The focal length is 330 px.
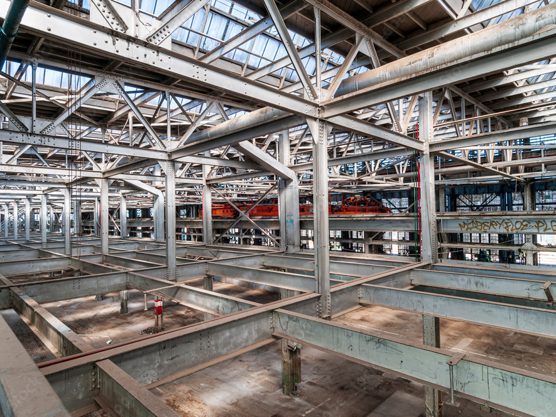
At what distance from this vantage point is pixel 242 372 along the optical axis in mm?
7233

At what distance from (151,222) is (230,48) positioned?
21.0m

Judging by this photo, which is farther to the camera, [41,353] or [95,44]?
[41,353]

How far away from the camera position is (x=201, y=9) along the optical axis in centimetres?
777

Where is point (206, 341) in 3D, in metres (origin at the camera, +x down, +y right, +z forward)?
(1.68, -0.91, 4.15)

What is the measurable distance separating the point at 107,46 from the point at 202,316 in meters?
9.24

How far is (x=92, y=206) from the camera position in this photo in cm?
3323

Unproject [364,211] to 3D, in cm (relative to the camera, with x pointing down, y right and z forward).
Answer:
(21, 523, 2034)

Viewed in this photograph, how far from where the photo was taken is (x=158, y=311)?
8049 millimetres

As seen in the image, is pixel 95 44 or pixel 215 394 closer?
pixel 95 44

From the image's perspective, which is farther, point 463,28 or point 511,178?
point 511,178

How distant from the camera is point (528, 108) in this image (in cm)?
637

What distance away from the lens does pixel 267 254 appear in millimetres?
10666

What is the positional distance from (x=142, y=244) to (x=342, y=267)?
11995 mm

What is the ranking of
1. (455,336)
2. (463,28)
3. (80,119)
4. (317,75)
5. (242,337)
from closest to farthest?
(242,337), (317,75), (463,28), (455,336), (80,119)

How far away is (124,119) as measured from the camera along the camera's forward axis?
11534 millimetres

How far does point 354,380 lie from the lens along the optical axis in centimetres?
685

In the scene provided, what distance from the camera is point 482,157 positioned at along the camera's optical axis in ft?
73.6

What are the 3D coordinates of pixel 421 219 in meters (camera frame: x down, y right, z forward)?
(0.30, 3.85, 9.04)

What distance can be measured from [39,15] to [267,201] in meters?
30.7

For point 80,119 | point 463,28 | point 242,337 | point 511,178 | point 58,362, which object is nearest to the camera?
point 58,362

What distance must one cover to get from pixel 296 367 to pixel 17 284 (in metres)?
6.13

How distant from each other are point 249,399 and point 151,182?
16.6m
